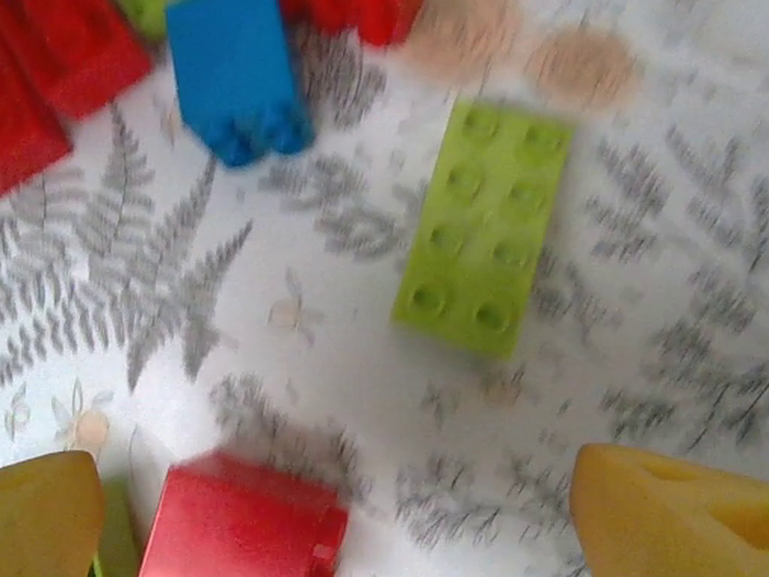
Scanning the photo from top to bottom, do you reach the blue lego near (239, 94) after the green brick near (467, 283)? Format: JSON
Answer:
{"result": "no"}
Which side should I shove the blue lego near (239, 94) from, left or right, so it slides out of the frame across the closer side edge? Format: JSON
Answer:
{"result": "right"}
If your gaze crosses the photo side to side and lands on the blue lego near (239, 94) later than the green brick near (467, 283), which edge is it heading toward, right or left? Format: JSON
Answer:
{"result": "left"}
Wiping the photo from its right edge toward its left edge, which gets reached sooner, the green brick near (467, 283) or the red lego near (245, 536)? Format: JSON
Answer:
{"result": "the green brick"}
